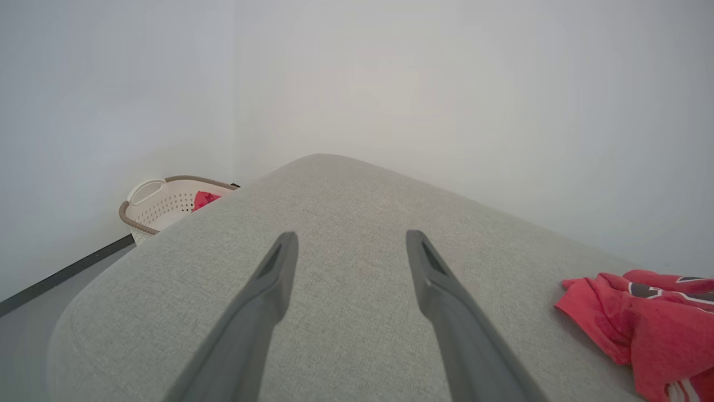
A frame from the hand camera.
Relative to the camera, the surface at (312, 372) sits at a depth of 213 mm.
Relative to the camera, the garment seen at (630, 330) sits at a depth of 241 mm.
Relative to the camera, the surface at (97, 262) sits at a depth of 655 mm.
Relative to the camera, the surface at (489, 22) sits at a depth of 545 mm.
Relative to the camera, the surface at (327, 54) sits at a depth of 686 mm.
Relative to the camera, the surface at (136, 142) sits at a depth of 645 mm.
